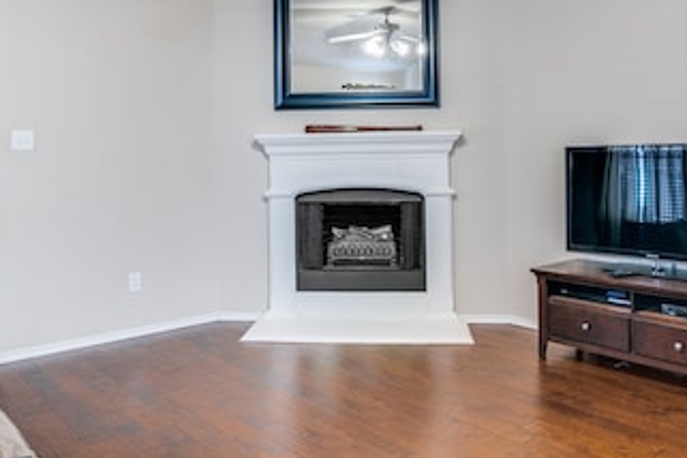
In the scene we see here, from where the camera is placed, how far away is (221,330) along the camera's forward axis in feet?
14.4

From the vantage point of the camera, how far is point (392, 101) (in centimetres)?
437

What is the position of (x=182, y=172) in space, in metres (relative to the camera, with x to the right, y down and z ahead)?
(-1.08, -0.40, 4.43)

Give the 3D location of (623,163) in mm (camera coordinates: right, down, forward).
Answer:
(1533, -364, 3518)

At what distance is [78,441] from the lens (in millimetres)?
2811

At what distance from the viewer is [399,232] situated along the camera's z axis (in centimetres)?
446

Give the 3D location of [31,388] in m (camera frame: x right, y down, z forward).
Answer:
(-1.57, 0.78, 3.44)

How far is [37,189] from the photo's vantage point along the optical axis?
3.87m

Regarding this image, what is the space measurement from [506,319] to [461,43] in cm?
187

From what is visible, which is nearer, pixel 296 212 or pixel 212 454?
pixel 212 454

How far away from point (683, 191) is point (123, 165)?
327 cm

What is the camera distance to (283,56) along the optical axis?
14.4ft

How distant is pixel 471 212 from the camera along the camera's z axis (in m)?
4.39

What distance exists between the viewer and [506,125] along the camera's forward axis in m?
4.29

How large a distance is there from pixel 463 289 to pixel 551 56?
1.64 meters

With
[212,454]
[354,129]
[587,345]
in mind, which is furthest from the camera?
[354,129]

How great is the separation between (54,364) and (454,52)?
3.10m

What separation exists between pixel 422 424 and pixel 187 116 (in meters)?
2.61

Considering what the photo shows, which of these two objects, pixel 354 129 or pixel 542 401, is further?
pixel 354 129

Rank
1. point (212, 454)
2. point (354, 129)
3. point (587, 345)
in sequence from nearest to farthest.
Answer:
point (212, 454)
point (587, 345)
point (354, 129)

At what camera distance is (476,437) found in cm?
276

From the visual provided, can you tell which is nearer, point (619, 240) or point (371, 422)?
point (371, 422)

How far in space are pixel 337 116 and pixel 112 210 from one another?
1583mm
